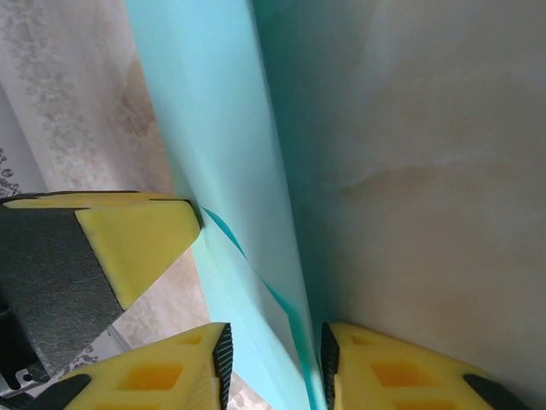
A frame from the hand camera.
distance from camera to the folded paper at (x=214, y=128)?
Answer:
0.098 meters
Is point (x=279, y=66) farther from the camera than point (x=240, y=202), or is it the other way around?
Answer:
point (x=240, y=202)
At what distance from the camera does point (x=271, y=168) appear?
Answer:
0.084 meters
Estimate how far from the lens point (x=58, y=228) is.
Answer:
0.103 meters
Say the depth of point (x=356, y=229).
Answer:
0.076 meters
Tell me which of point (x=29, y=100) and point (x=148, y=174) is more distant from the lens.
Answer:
point (x=29, y=100)
